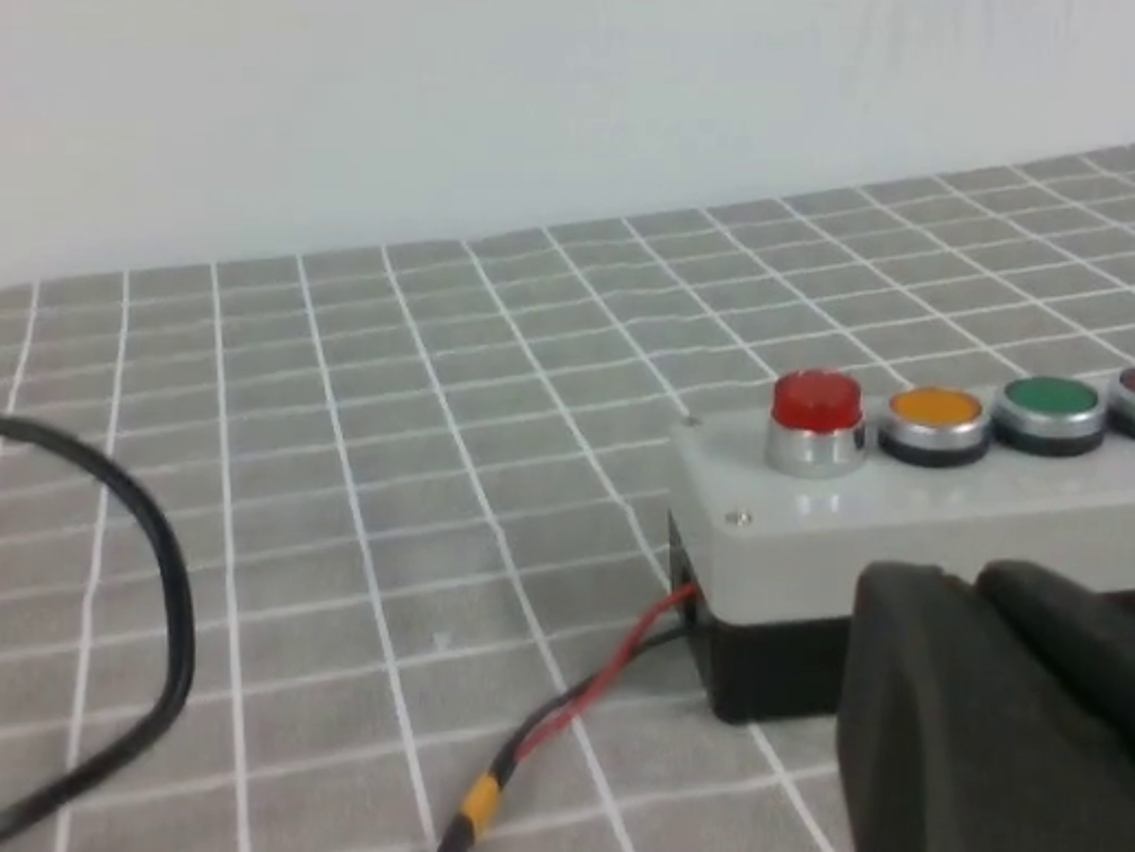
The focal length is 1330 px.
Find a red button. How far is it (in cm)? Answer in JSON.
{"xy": [819, 402], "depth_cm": 37.3}
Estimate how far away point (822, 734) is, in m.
0.378
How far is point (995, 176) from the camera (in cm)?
81.8
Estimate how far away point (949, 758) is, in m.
0.085
